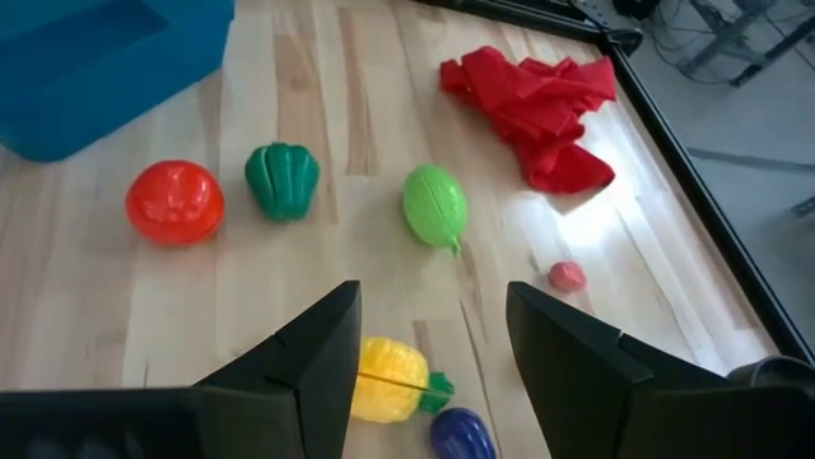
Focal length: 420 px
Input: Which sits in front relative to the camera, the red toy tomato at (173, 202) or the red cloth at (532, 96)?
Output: red toy tomato
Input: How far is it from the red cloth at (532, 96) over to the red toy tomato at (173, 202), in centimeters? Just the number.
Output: 31.4
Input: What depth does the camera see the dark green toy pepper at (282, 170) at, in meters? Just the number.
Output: 0.282
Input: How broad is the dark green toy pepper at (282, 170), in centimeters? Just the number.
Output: 4.7
